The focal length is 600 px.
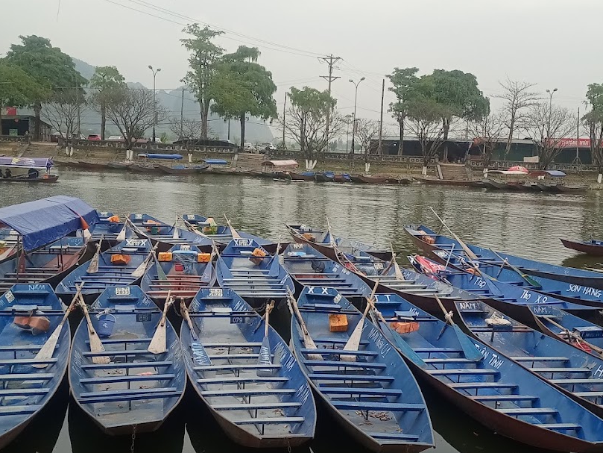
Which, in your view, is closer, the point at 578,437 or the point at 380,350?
the point at 578,437

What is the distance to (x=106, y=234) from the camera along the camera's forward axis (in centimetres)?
2066

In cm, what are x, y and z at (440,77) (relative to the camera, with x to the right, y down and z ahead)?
(1571, -1683, 6755)

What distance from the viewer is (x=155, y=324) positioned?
11.9 m

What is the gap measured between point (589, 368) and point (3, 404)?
888cm

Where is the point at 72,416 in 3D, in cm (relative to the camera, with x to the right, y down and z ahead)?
(-345, 287, 930)

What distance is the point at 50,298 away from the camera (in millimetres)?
12488

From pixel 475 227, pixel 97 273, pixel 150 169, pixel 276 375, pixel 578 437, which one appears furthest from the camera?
pixel 150 169

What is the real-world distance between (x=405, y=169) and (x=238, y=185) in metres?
19.5

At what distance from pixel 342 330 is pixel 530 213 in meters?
31.1

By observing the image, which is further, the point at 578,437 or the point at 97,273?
the point at 97,273

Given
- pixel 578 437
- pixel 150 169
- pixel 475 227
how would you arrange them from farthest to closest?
pixel 150 169, pixel 475 227, pixel 578 437

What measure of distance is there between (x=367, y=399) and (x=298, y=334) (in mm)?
2300

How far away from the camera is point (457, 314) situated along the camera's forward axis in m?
12.7

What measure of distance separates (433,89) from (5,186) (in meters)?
44.3

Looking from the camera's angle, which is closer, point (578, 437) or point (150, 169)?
point (578, 437)

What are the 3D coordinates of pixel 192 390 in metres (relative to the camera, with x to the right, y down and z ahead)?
(-1.60, 2.43, 8.99)

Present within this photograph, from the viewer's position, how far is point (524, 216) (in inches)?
1463

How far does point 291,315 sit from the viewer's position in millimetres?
12911

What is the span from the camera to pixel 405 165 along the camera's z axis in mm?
62335

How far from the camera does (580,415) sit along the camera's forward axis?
7864 millimetres

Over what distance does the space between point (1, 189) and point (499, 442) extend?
123 feet

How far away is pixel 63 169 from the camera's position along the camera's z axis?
183 ft
